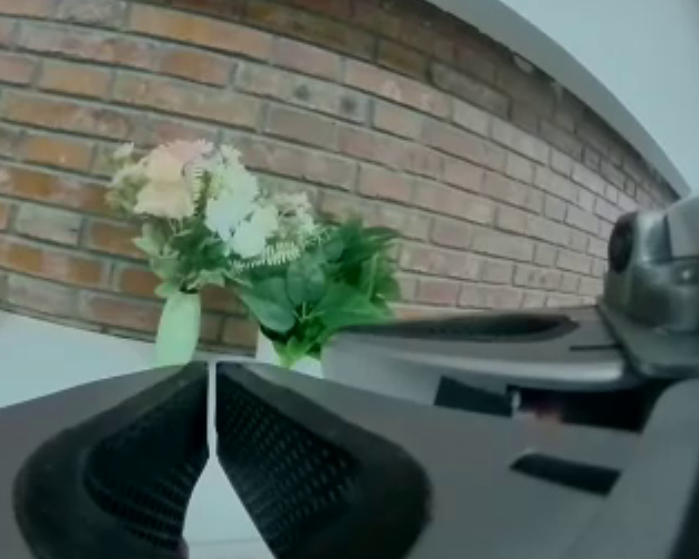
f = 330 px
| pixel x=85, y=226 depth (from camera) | 380 mm. |
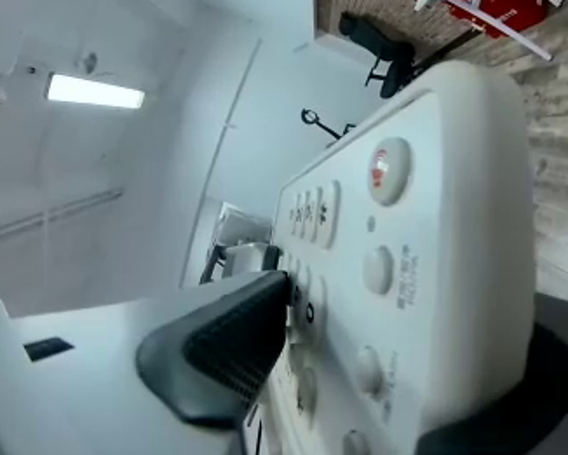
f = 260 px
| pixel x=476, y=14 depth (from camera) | 654 mm. |
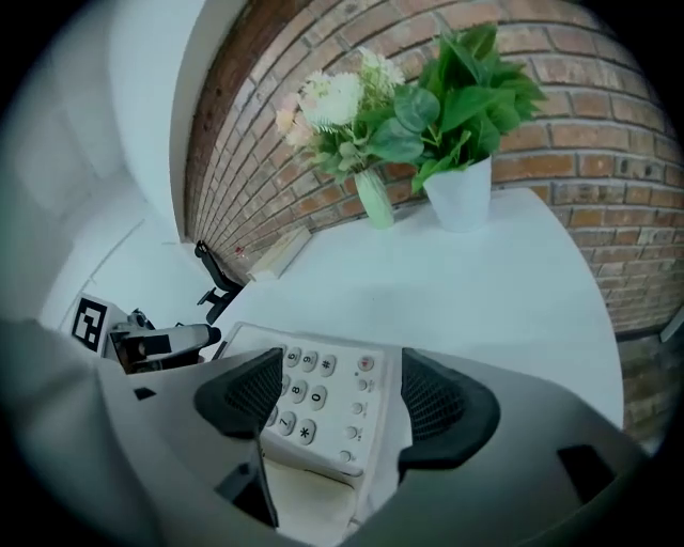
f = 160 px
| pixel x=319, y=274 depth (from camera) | 337 mm. |
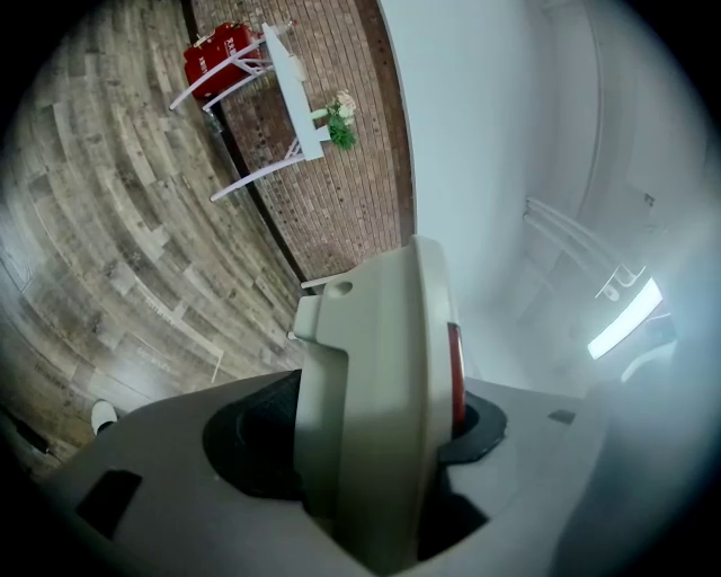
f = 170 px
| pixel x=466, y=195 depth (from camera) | 1306 mm. |
